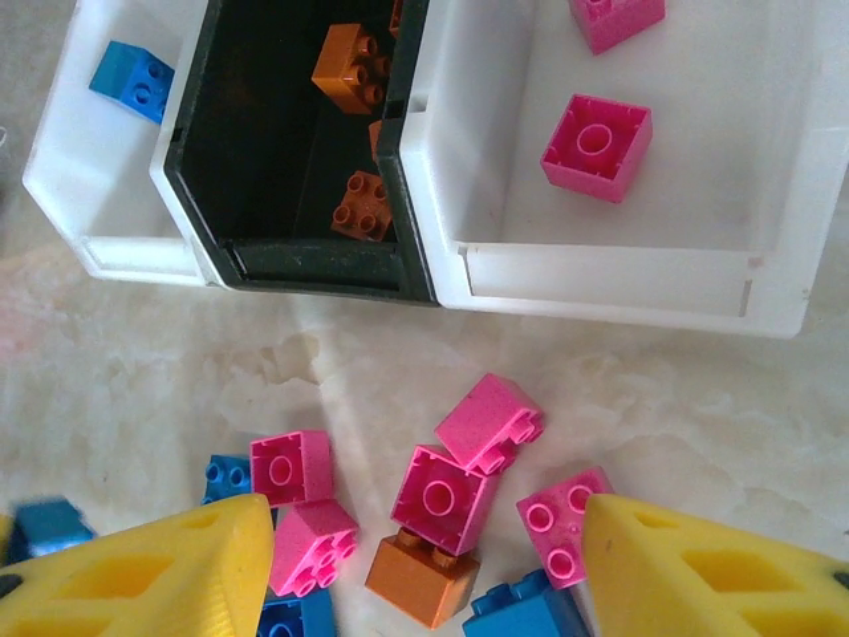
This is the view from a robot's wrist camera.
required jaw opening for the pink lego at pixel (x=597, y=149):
0.035m
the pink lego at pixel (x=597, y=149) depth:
0.207m
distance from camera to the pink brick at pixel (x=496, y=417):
0.189m
